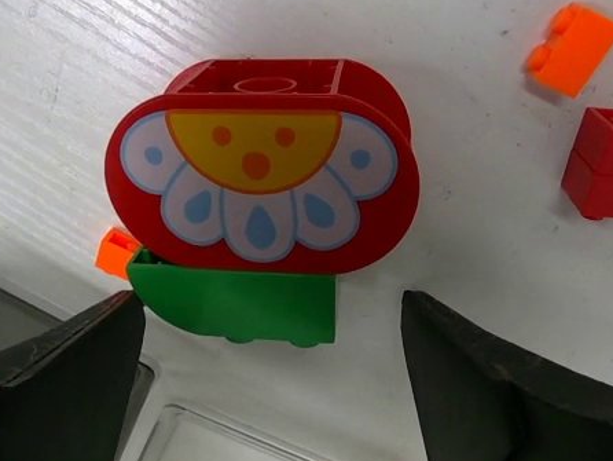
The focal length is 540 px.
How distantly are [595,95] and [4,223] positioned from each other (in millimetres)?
160

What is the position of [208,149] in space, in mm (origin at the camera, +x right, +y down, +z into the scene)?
(-19, -15, 103)

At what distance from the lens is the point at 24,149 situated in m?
0.14

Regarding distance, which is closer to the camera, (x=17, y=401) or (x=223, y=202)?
(x=17, y=401)

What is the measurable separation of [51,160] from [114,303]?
0.04 m

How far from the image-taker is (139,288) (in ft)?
0.40

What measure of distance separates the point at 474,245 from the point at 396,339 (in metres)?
0.04

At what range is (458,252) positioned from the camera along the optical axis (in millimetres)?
144

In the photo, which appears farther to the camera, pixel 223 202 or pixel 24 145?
pixel 24 145

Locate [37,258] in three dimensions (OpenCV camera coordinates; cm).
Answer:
(-8.2, 0.8, 16.0)

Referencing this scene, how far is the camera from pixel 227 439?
191mm

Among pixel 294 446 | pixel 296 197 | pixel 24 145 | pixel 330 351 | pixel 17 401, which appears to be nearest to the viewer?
pixel 17 401

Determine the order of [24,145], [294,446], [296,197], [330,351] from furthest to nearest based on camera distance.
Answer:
[294,446] → [330,351] → [24,145] → [296,197]

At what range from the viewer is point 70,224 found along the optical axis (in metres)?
0.15

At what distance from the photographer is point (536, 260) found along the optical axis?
0.14 m

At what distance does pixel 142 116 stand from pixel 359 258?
0.05 metres

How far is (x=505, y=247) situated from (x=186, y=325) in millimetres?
84

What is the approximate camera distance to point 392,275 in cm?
15.0

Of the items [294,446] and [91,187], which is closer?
[91,187]

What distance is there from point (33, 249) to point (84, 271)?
0.054 feet

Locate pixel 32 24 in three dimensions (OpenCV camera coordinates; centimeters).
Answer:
(-6.5, -4.9, 12.7)

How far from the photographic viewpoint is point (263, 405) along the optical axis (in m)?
0.18

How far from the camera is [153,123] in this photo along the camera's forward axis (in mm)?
101
